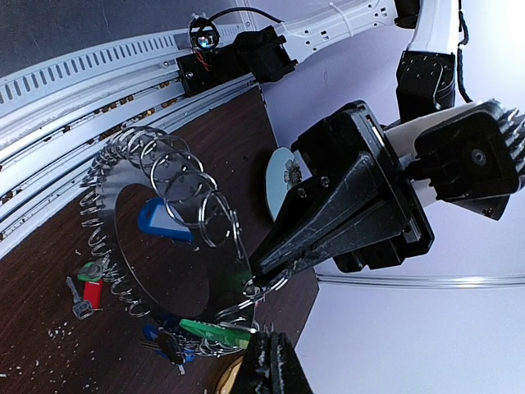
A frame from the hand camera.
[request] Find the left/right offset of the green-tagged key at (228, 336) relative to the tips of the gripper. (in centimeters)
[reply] left 1.7 cm
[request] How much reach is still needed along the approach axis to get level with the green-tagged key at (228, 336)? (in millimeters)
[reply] 8 mm
